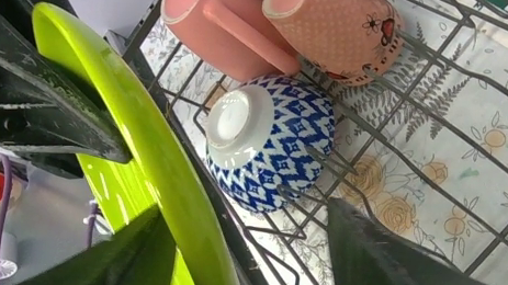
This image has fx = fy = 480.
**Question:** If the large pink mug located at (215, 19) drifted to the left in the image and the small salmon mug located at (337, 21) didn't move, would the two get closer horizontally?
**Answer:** no

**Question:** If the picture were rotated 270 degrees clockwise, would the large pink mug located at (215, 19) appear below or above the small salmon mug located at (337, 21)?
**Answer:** below

